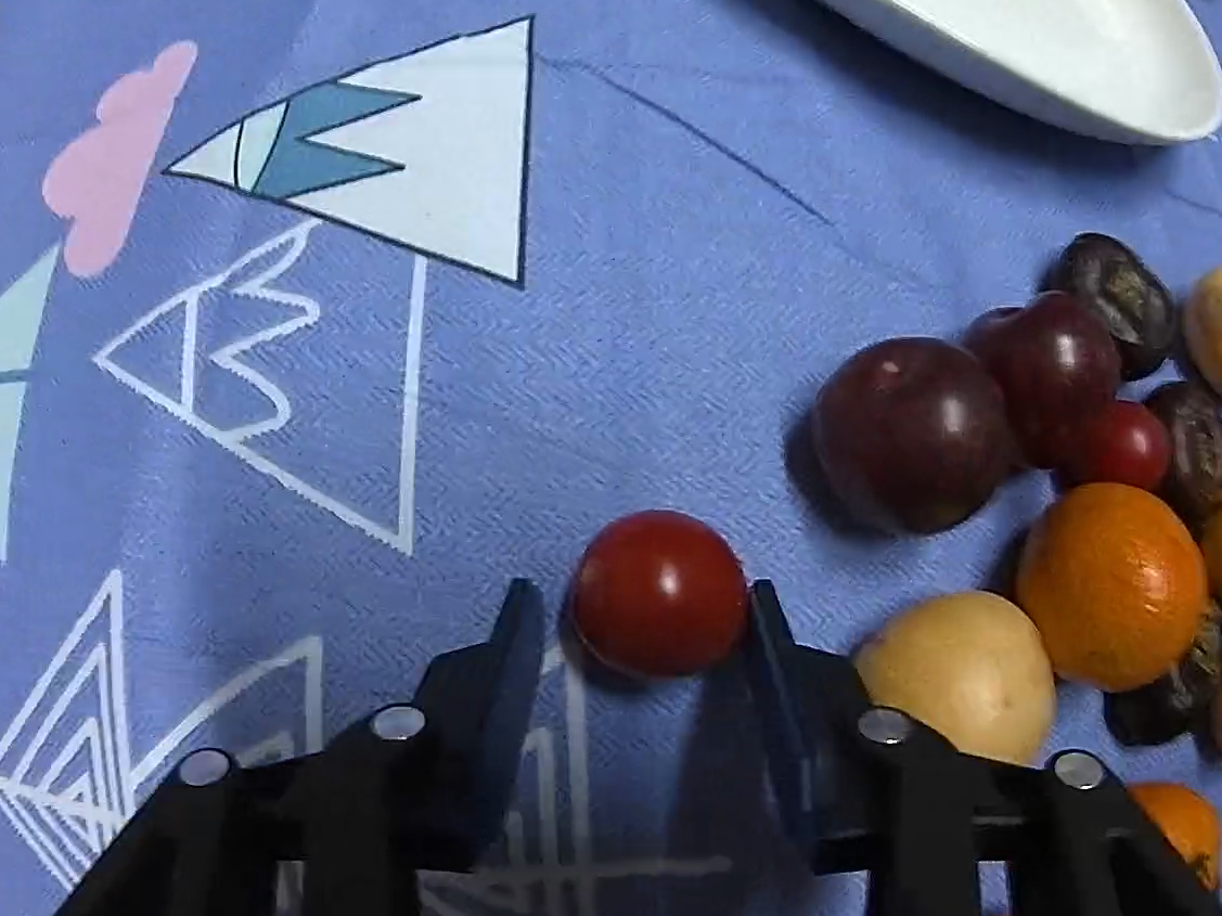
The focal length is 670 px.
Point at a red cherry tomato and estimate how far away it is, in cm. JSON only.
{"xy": [657, 592], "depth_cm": 10.5}
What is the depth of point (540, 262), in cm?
14.4
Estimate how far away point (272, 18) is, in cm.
15.7
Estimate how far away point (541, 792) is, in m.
0.115
